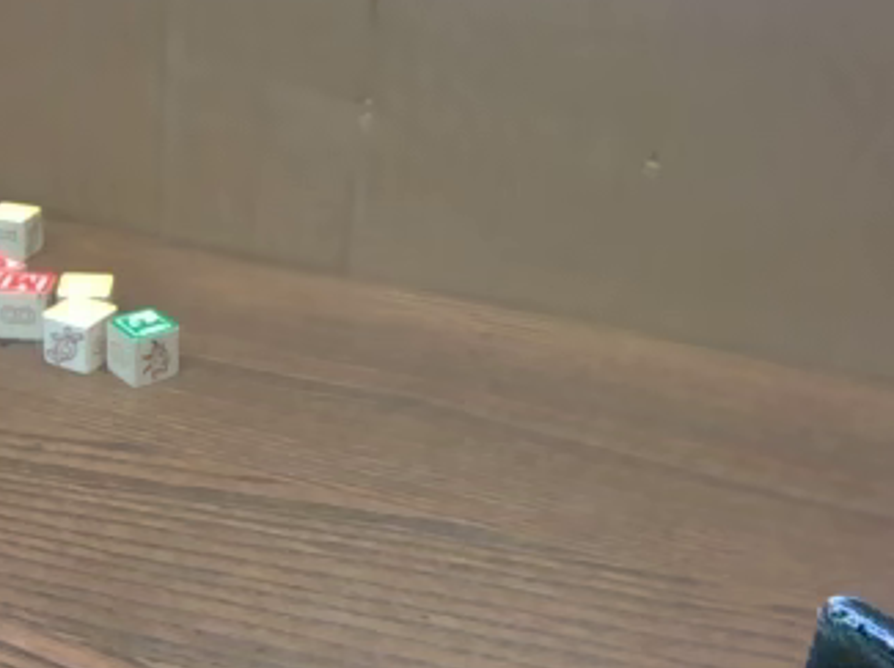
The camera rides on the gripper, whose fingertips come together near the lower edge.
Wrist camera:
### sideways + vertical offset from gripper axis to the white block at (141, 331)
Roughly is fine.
It's 5 in to the left and 5 in down.

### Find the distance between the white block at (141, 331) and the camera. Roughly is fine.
19 in.

